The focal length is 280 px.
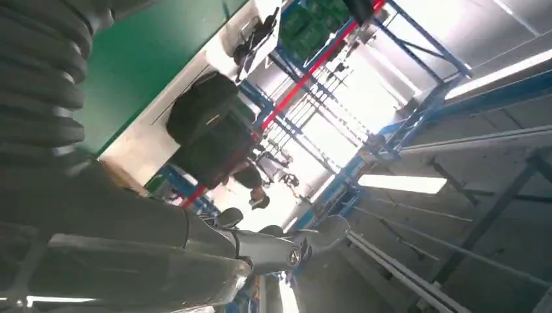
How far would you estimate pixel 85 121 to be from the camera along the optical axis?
22.68 inches

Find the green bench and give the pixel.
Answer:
[150, 59]

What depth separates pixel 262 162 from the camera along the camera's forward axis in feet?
13.367
